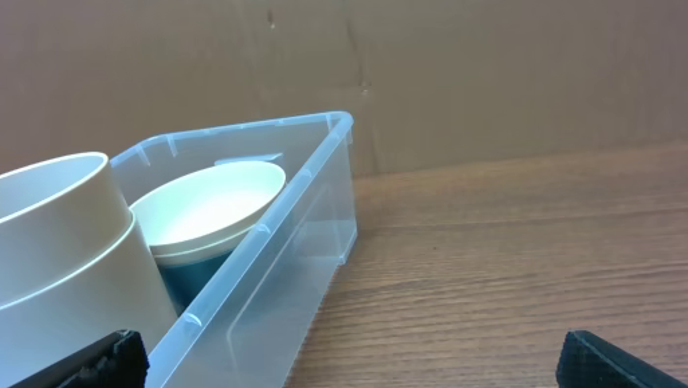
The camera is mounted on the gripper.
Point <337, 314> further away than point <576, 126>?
Nope
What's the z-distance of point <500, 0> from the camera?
0.503 m
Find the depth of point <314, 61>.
0.577 m
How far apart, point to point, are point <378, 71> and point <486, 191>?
0.206 m
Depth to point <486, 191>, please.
0.528 m
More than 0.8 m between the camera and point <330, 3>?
Nope
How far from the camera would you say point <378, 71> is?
0.569 m
